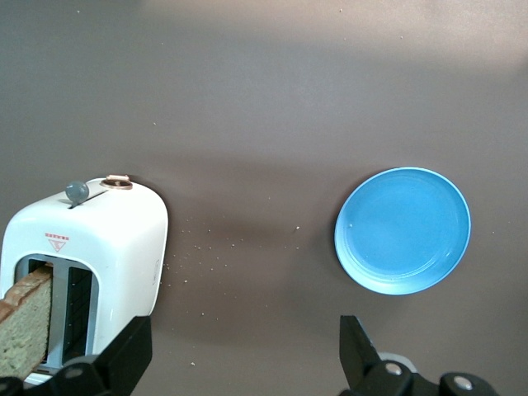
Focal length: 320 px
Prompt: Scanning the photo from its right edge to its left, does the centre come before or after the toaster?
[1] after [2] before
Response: [2]

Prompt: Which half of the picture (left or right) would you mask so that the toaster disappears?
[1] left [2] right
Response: [1]

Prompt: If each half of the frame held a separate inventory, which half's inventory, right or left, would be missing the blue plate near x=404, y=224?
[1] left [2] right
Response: [1]

